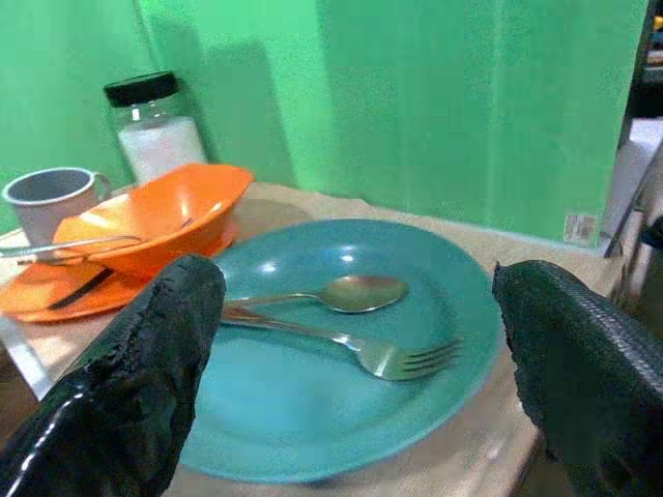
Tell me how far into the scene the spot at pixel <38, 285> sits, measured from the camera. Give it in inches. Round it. Depth: 16 inches.
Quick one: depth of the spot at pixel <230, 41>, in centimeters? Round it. Depth: 47 centimeters.
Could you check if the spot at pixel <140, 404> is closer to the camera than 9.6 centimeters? yes
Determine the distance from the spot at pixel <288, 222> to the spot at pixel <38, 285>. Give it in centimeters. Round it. Somewhere around 24 centimeters.
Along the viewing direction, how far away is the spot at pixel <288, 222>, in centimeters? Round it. It's roughly 44 centimeters from the lens.
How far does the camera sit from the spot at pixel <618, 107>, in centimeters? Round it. The depth is 26 centimeters.
